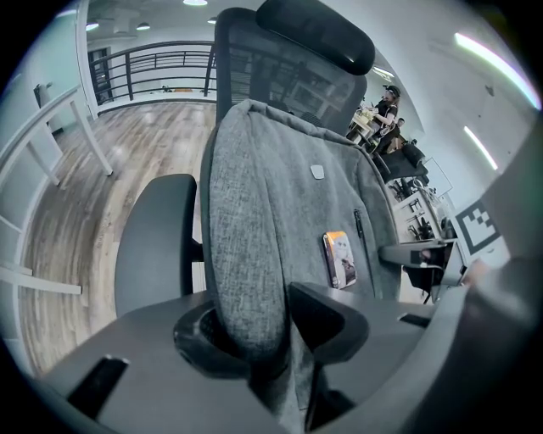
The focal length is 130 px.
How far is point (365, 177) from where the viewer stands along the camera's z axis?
177mm

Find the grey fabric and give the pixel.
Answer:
[288, 213]

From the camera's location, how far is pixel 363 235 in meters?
0.157

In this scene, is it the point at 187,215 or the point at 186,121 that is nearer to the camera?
the point at 187,215

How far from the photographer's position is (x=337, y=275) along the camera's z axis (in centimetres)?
12.2

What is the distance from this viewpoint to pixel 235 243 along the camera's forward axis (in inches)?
3.03

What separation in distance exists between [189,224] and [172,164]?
1.141m

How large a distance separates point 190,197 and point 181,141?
4.617 ft

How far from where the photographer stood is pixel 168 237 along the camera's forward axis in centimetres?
11.4

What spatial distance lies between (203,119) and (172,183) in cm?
184.6

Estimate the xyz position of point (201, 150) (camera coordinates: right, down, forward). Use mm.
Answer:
(-660, -645, 1053)

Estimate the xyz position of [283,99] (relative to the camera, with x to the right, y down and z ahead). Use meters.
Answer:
(0.036, -0.327, 0.277)

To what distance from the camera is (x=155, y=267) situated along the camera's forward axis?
94 millimetres

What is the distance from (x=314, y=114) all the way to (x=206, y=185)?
42.8cm

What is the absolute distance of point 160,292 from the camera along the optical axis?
8.6 centimetres

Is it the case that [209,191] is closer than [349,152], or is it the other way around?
[209,191]

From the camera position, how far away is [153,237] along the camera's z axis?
10.5cm

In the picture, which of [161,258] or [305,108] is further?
[305,108]
